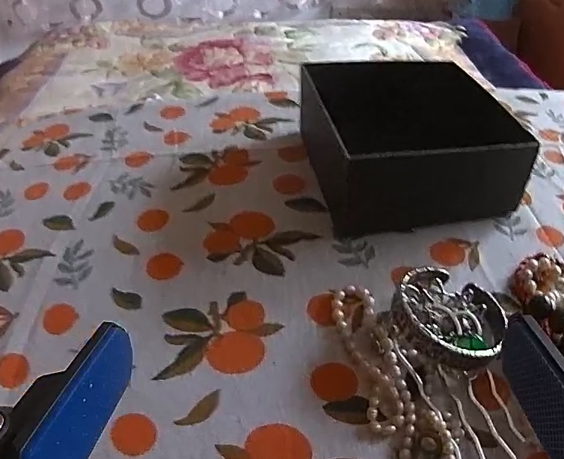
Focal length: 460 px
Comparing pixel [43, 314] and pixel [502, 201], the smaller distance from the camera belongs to pixel [43, 314].
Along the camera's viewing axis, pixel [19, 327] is 21.6 cm out.
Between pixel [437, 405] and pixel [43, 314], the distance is 20.3 cm.
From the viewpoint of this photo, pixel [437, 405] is 18.7 cm away.
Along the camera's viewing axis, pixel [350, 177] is 23.6 cm out.
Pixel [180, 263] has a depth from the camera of 25.4 cm.
